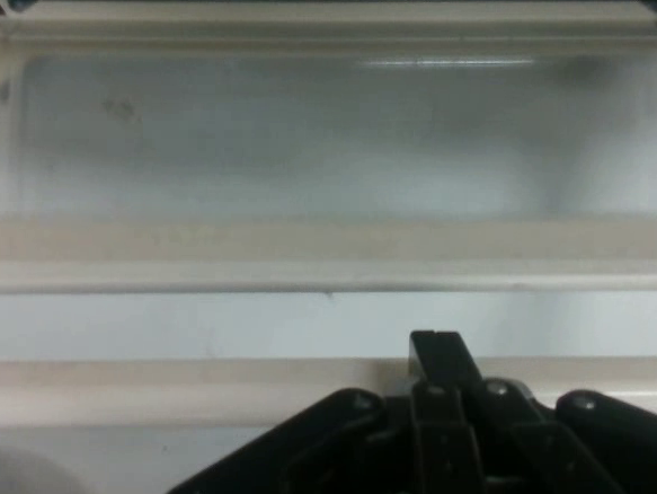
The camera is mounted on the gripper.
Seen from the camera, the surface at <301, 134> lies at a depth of 41.8 cm.
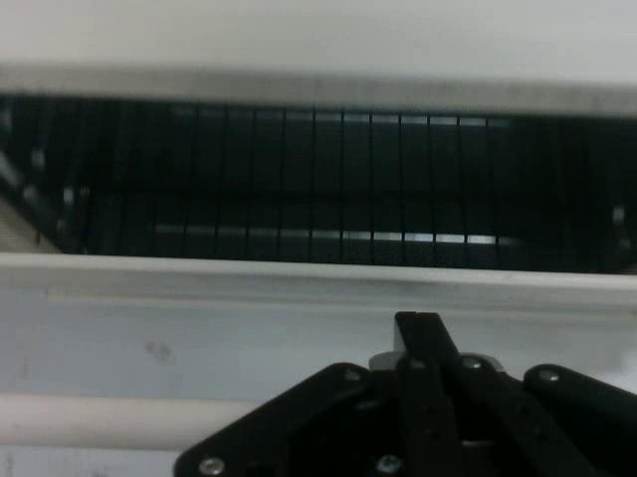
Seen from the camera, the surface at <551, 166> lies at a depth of 49.2 cm.
